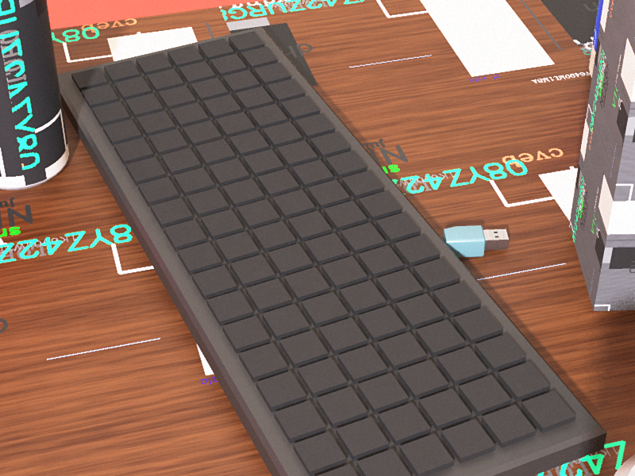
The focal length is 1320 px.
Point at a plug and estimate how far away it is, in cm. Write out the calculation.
Pixel: (475, 240)
Opposite edges: (445, 242), (508, 239)
Size in the image = √((508 − 445)² + (242 − 239)²) = 63 px
Actual size ≈ 3.1 cm
Distance from the camera = focal length × actual size / size in the image = 1320 × 3.1 / 63 = 65.0 cm
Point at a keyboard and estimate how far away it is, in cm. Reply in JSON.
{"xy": [315, 274], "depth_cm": 60.9}
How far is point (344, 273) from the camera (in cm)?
61.0
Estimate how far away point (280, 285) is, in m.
0.603
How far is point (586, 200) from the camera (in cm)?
62.3
